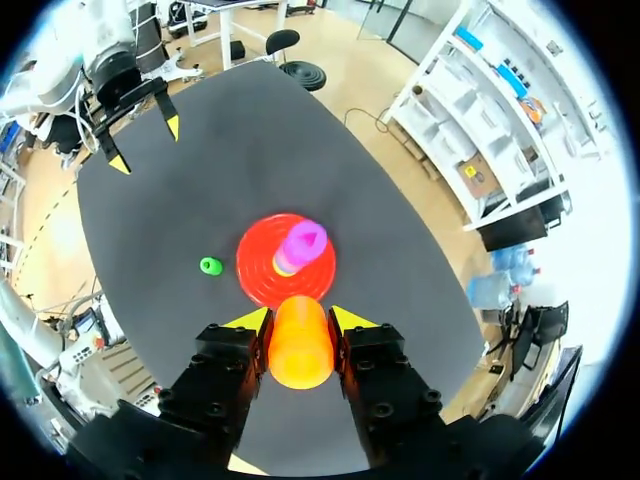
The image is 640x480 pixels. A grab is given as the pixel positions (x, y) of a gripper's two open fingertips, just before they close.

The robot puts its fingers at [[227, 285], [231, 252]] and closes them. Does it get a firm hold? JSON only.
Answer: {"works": false, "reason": "misses"}

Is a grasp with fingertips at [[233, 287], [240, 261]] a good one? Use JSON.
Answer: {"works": false, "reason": "misses"}

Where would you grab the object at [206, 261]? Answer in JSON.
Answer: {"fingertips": [[210, 279], [216, 253]]}

